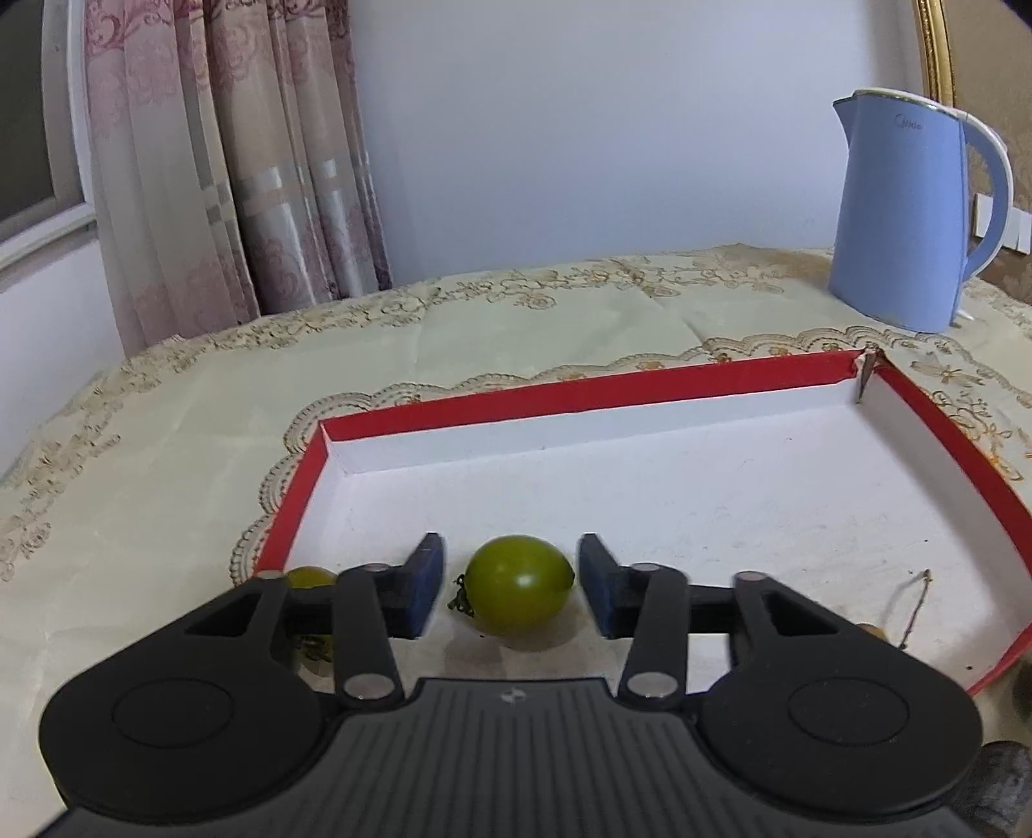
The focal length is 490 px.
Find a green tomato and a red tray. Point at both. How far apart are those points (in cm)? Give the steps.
Green tomato: at (517, 592), depth ≈ 13.1 cm
Red tray: at (580, 390), depth ≈ 23.3 cm
Gap in the image plane ≈ 7.2 cm
Depth gap = 23.3 - 13.1 = 10.2 cm
Total distance = √(gap in the image plane² + depth gap²) = √(7.2² + 10.2²) = 12.5 cm
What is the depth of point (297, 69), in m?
0.68
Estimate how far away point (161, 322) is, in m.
0.61
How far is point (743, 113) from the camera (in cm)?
75.0
